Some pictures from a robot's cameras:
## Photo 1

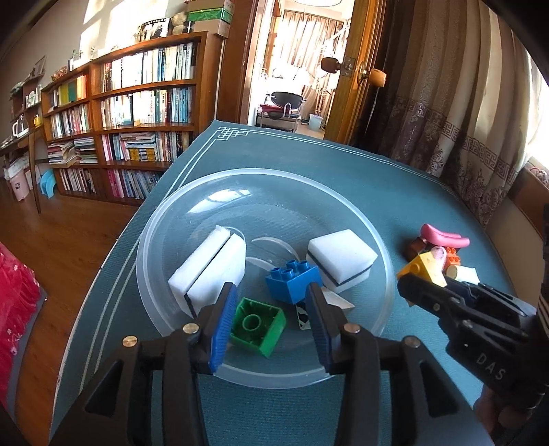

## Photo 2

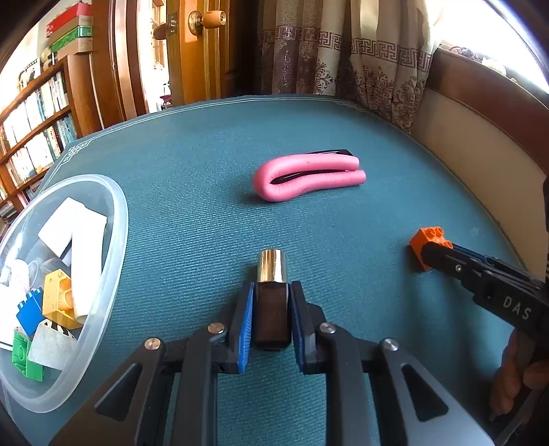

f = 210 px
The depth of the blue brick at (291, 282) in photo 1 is 14 cm.
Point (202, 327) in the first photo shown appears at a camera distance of 8 cm.
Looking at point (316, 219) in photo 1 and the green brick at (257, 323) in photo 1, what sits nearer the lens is the green brick at (257, 323) in photo 1.
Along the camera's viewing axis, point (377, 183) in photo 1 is 36 cm out.
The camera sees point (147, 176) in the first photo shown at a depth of 116 cm.
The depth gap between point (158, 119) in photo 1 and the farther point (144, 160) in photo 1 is 17 cm.
